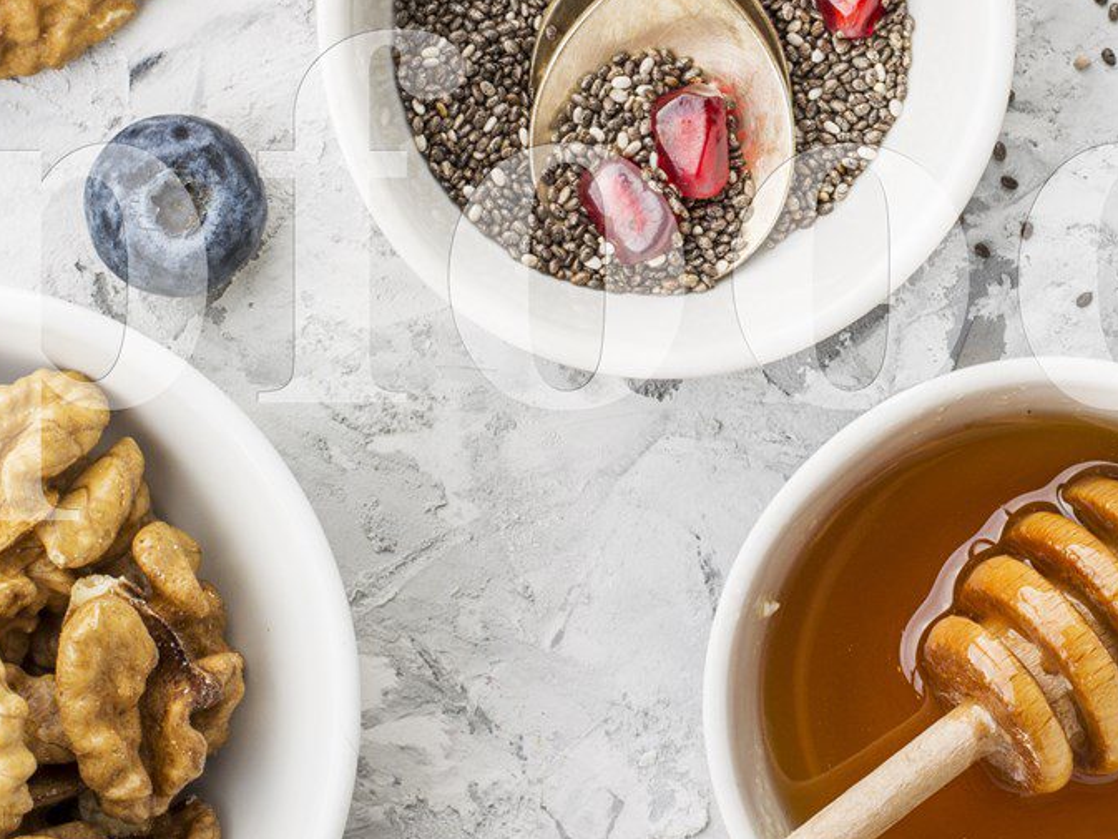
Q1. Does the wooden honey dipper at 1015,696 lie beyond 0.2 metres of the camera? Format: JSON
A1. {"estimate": true}

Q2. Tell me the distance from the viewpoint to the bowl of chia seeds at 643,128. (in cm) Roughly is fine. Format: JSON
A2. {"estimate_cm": 32}

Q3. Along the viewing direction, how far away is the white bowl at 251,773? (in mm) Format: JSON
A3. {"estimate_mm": 303}

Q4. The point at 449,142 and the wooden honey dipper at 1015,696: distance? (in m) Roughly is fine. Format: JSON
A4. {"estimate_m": 0.08}

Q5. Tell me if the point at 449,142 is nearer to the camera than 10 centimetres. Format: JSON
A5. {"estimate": false}

